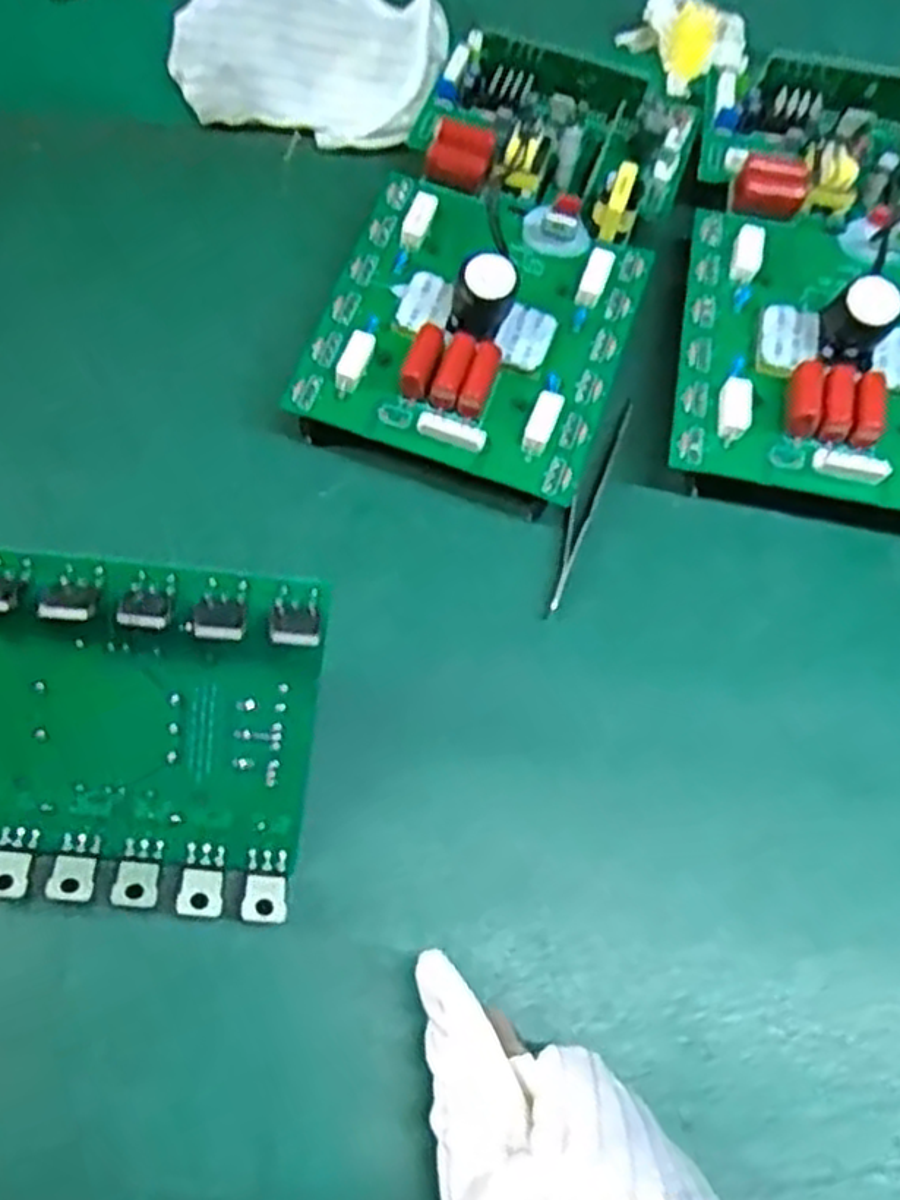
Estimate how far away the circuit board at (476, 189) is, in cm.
44.5
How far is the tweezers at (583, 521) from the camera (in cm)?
42.4
